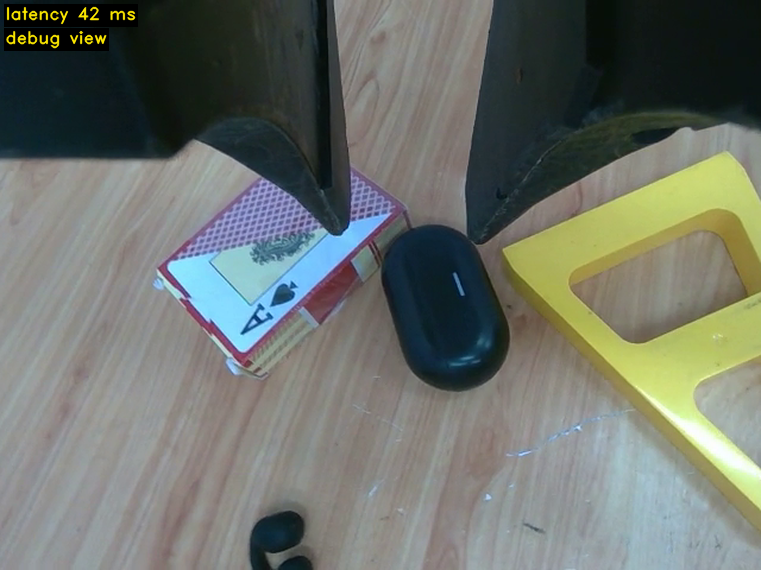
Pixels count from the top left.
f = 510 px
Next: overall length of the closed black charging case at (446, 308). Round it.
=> 6 cm
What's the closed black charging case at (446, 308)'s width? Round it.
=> 4 cm
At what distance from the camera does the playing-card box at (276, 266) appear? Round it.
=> 21 cm
